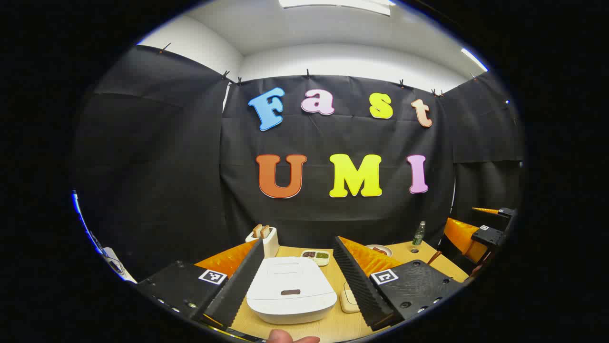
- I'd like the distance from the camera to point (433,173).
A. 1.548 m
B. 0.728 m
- B
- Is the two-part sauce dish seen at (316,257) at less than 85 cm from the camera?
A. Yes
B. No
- A
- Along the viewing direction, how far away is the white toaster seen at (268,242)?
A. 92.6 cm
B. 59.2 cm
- B
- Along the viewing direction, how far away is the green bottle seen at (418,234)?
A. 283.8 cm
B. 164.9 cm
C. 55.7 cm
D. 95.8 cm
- C
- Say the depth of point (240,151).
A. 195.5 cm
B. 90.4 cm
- B
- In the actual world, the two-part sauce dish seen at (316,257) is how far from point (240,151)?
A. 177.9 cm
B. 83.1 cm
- B
